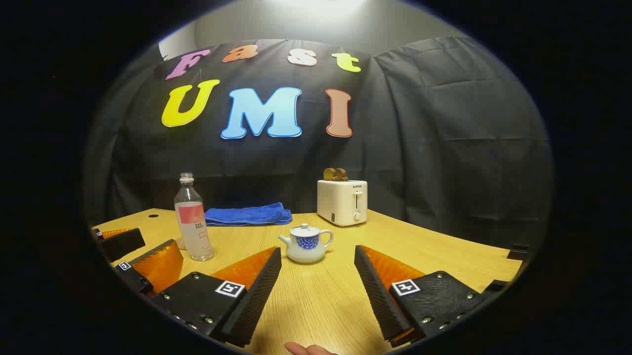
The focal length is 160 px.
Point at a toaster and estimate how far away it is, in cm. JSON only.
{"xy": [341, 208], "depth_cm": 49.0}
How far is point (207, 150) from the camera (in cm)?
54.5
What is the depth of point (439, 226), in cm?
60.0
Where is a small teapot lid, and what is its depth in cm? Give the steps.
Position in the image: (303, 230)
Opposite edges: (290, 230), (319, 230)
Apparent size = 319 - 290 = 29 px
Physical size ~ 5.5 cm
Depth = focal length * physical size / apparent size = 160 * 5.5 / 29 = 30.3 cm
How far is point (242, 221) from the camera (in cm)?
47.7
